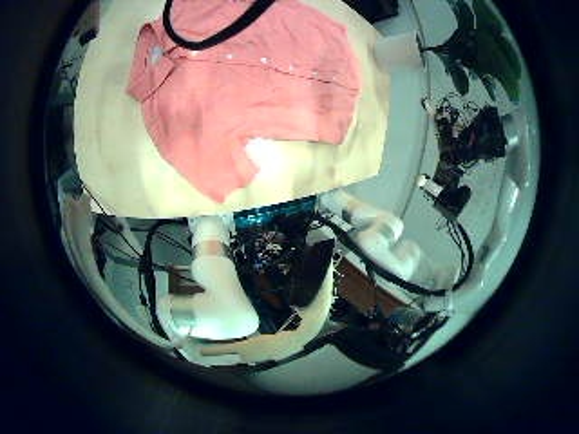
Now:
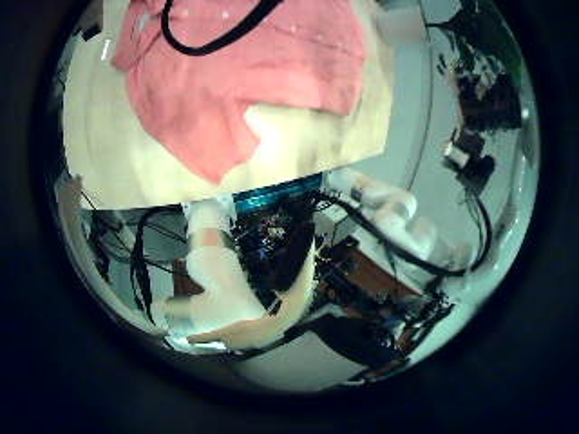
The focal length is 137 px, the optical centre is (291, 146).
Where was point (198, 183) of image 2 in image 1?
[203, 201]
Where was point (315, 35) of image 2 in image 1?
[311, 72]
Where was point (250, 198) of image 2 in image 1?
[248, 215]
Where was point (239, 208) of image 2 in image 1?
[238, 224]
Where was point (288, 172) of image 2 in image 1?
[285, 194]
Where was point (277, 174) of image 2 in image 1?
[275, 196]
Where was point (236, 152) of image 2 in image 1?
[237, 178]
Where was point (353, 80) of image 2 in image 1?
[347, 112]
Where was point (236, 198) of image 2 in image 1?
[235, 215]
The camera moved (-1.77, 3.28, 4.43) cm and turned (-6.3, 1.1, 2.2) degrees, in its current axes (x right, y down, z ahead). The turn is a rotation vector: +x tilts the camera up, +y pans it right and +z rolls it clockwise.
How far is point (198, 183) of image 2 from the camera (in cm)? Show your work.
Match in image 1: (203, 201)
Lens distortion: too large to triangulate
Depth ≈ 24.4 cm
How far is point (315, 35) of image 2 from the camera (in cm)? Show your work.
Match in image 1: (311, 72)
Lens distortion: too large to triangulate
Depth ≈ 28.1 cm
